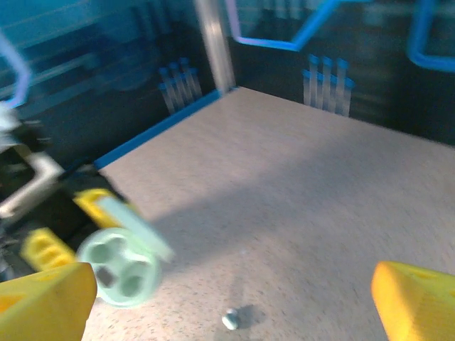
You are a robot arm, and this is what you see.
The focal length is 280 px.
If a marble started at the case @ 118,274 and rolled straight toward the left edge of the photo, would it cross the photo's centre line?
no
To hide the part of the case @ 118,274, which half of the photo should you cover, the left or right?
left
